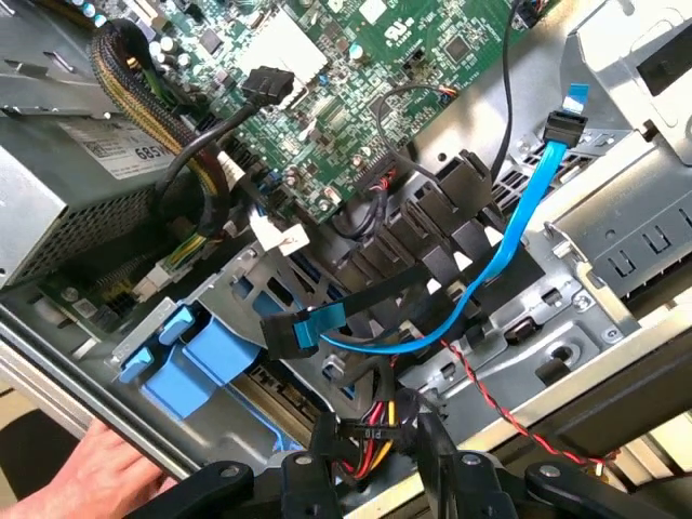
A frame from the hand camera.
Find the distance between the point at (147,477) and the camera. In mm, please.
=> 357 millimetres
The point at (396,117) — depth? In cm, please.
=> 28.5 centimetres
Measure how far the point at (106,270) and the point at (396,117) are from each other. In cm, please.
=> 20.2 centimetres
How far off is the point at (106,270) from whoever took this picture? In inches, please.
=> 9.3 inches
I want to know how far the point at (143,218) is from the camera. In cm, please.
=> 26.7 centimetres
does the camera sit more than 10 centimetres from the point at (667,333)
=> Yes
